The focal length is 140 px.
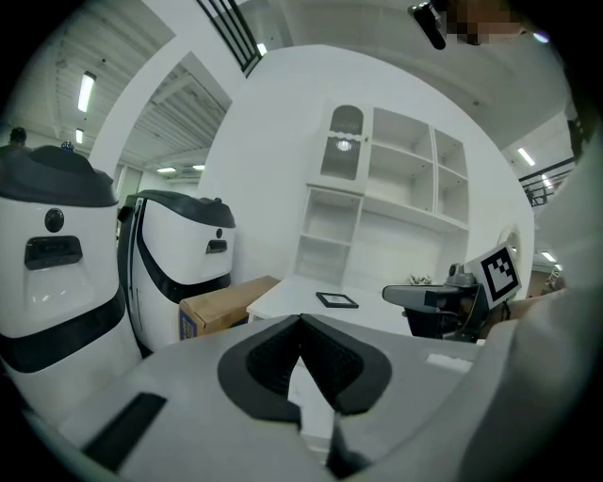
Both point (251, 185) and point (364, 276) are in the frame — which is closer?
point (364, 276)

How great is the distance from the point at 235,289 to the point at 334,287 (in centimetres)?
50.7

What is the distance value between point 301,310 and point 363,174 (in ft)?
2.23

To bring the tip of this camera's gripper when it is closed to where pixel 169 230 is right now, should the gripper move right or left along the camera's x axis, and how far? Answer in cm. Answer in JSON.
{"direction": "left", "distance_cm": 57.2}

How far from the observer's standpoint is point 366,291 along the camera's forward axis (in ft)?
2.69

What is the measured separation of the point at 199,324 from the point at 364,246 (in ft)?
3.07

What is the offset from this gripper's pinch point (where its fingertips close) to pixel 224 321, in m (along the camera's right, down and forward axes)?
(-0.274, 0.227, 0.312)

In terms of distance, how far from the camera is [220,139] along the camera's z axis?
117.7 centimetres

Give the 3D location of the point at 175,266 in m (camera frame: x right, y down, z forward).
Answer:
(-0.539, 0.111, 0.490)

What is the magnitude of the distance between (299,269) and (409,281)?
2.307 feet

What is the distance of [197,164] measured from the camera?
3222mm

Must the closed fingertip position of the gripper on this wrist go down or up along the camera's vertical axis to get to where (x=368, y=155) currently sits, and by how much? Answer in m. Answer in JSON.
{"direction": "up", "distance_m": 0.506}

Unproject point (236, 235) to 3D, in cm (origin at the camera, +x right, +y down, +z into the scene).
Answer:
(-52.4, -4.4, 108.5)

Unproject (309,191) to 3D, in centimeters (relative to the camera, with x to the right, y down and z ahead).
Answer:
(4.4, -25.9, 71.3)

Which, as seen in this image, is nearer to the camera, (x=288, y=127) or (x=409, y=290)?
(x=409, y=290)

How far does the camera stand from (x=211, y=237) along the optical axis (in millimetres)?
644

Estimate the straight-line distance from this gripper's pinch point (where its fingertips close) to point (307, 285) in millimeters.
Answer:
618

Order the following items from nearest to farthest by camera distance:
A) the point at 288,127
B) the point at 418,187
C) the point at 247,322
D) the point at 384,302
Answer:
the point at 247,322 → the point at 384,302 → the point at 418,187 → the point at 288,127

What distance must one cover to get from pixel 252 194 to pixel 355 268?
3.083 feet

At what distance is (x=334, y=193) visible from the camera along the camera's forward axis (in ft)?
2.30

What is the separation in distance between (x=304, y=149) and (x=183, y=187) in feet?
16.58

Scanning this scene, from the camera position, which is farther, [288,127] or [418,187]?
[288,127]

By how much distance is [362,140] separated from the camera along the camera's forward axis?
2.124 feet

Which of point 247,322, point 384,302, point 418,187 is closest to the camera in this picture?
point 247,322

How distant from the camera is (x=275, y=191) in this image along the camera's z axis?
3.344 ft

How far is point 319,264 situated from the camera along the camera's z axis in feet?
3.07

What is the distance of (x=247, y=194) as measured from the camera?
1.07 metres
